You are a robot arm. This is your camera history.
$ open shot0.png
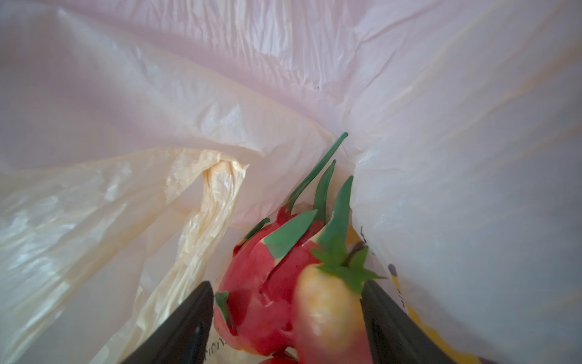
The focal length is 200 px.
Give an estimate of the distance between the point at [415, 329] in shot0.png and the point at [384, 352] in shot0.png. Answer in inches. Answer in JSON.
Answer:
{"value_in": 0.9}
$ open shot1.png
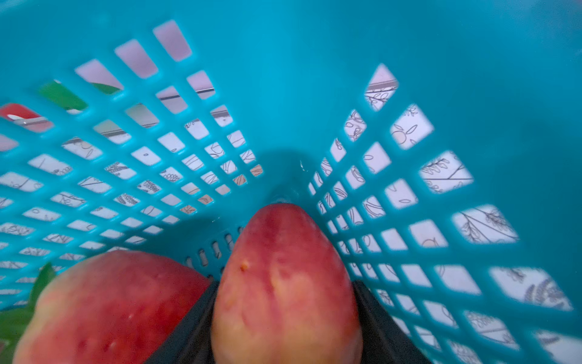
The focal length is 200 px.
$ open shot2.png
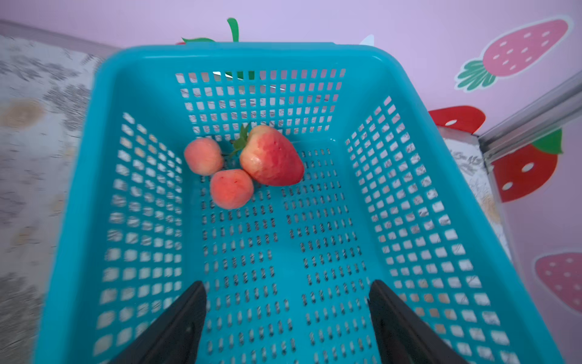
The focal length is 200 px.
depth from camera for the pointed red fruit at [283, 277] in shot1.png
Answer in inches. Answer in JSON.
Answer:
{"value_in": 3.0}
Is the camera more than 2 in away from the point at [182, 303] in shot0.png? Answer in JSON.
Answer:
{"value": true}
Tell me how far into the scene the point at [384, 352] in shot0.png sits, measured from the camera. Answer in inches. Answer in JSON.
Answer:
{"value_in": 3.1}
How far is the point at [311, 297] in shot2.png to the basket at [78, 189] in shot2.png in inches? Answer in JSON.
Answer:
{"value_in": 7.8}
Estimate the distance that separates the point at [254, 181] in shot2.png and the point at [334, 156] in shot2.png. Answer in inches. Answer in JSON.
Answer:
{"value_in": 4.3}
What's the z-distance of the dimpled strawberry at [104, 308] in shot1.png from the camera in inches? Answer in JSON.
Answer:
{"value_in": 3.1}
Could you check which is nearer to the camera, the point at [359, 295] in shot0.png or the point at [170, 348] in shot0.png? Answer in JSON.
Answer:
{"value": "point at [170, 348] in shot0.png"}
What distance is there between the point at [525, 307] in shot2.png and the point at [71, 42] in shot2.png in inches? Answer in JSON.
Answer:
{"value_in": 21.9}
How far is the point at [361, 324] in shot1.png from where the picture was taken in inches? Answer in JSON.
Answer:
{"value_in": 3.2}
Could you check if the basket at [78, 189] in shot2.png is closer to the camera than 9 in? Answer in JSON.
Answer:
{"value": true}
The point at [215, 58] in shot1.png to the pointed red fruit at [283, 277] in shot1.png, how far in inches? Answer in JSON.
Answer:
{"value_in": 2.9}
